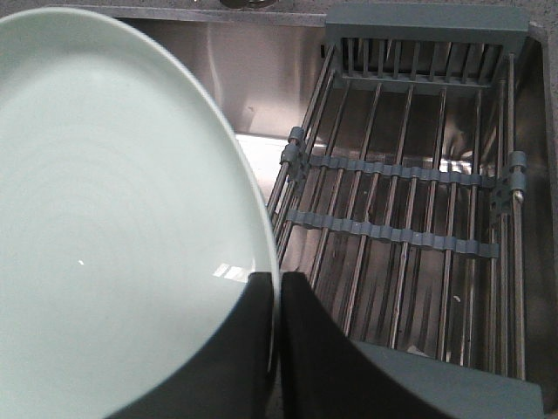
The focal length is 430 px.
(1) Work out how far the spot at <514, 342> is from the drying rack at <409, 175>. A rough figure will do.
Solution: 0.19 meters
(2) What's the range from the camera to the drying rack at <409, 175>? A rough figure will do.
Solution: 0.42 meters
(3) Of the spot at <289, 207> and the spot at <164, 106>, which sits deeper in the scene?
Solution: the spot at <289, 207>
(4) What is the direct line distance between the spot at <289, 207> and the spot at <198, 145>? A rough figure will do.
Solution: 0.26 meters
(5) What depth would a depth sensor at the camera report for the spot at <444, 246>? A rough figure will do.
Solution: 0.37 meters
(6) The spot at <514, 342> and the spot at <105, 162>: which one is nearer to the camera?
Solution: the spot at <105, 162>
(7) How far away from the viewer does the spot at <198, 145> sit? A rough figure will do.
Solution: 0.15 meters
(8) Find the depth of the spot at <242, 322>. A rough figure will do.
Solution: 0.09 meters
